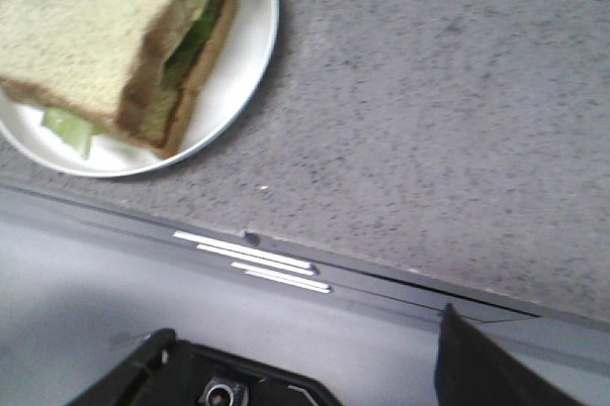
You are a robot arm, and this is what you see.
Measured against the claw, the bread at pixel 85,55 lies left.
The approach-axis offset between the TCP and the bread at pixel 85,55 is sixteen centimetres.
